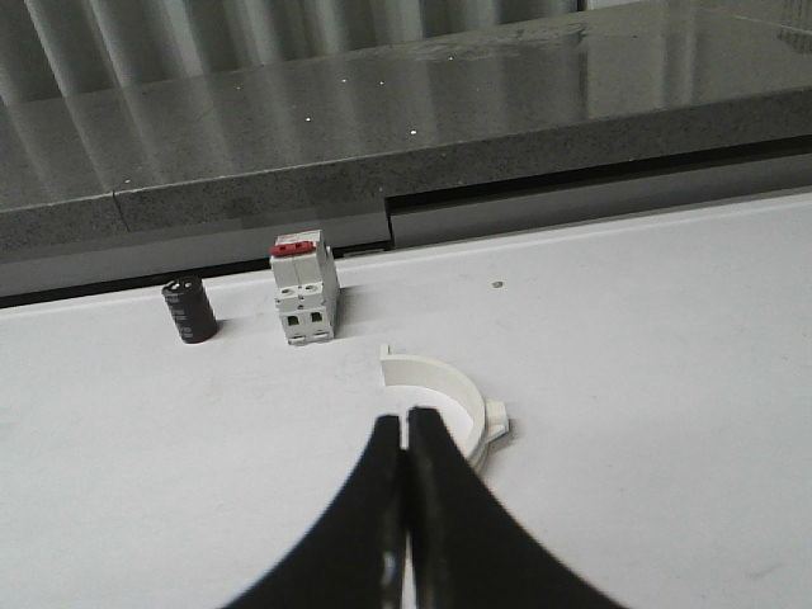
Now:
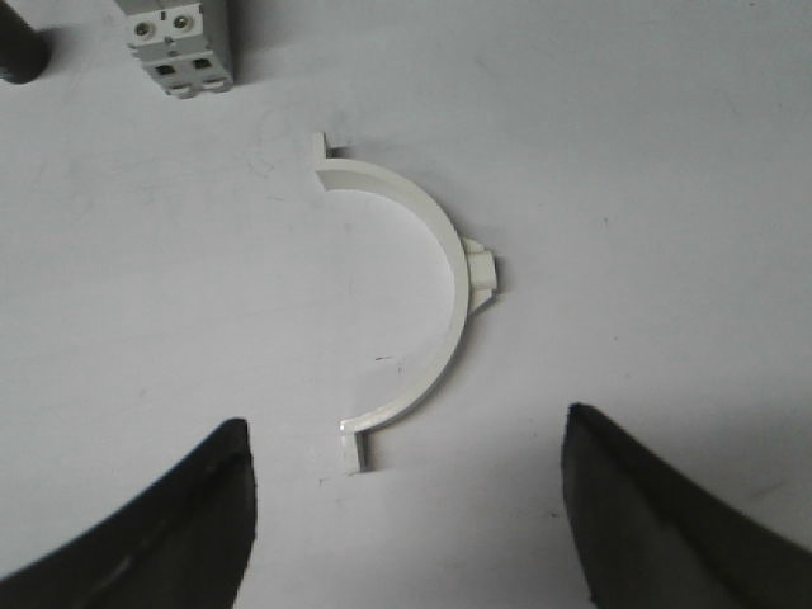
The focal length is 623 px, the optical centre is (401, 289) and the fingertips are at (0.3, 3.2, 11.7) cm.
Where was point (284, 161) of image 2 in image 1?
[359, 373]
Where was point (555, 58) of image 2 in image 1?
[550, 319]
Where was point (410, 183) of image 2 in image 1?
[447, 365]
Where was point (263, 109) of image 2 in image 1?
[350, 349]
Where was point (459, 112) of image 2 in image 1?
[485, 344]
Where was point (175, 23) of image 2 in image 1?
[306, 288]
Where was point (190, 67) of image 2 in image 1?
[308, 320]
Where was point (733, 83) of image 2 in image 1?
[677, 327]
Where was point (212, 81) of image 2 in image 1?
[319, 334]
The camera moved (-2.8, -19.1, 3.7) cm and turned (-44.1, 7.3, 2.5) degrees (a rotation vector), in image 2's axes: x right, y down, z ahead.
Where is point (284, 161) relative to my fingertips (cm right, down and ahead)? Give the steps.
In image 1: (359, 373)
Lens distortion: small
With the camera's turn undone = (359, 373) rotated by (44.1, -7.3, -2.5) degrees = (246, -170)
Disparity in y = -170 - 161 = -331 px
Pixels from centre = -170 - 289 = -459 px
Depth = (focal length * move down - pixels from centre * move ahead) / disparity = (623 * (-19.1) - (-459) * 3.7) / (-331) = (-11899.3 - (-1698.3)) / (-331) = -10201 / (-331) = 30.8 cm
Right of the camera = (x - centre x) * depth / focal length = (284 - 401) * 30.8 / 623 = -5.8 cm
Down from the camera = (y - centre y) * depth / focal length = (161 - 289) * 30.8 / 623 = -6.3 cm
Offset = (right, down, depth) - fingertips = (-5.8, -6.3, 30.8) - (0.3, 3.2, 11.7) = (-6.1, -9.5, 19.1) cm
Is that point where the fingertips would close? no
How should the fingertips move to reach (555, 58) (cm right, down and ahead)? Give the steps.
In image 1: (550, 319)
Lens distortion: small
With the camera's turn undone = (550, 319) rotated by (44.1, -7.3, -2.5) degrees = (487, -260)
Disparity in y = -260 - 58 = -318 px
Pixels from centre = -260 - 289 = -549 px
Depth = (focal length * move down - pixels from centre * move ahead) / disparity = (623 * (-19.1) - (-549) * 3.7) / (-318) = (-11899.3 - (-2031.3)) / (-318) = -9868 / (-318) = 31.0 cm
Right of the camera = (x - centre x) * depth / focal length = (555 - 401) * 31.0 / 623 = 7.7 cm
Down from the camera = (y - centre y) * depth / focal length = (58 - 289) * 31.0 / 623 = -11.5 cm
Offset = (right, down, depth) - fingertips = (7.7, -11.5, 31.0) - (0.3, 3.2, 11.7) = (7.4, -14.7, 19.3) cm
Is that point where the fingertips would close? no
